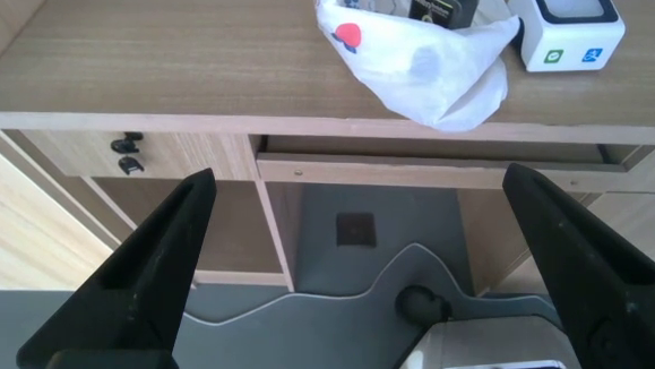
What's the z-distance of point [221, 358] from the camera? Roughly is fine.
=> about 86 cm
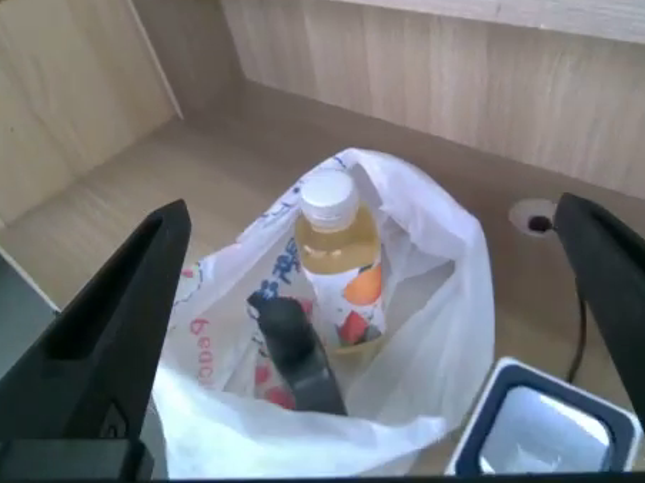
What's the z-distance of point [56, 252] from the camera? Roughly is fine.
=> about 60 cm
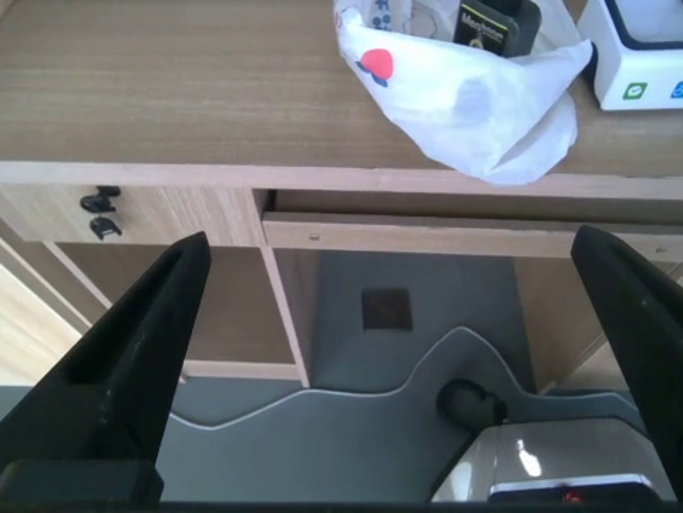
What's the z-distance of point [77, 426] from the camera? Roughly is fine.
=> about 7 cm
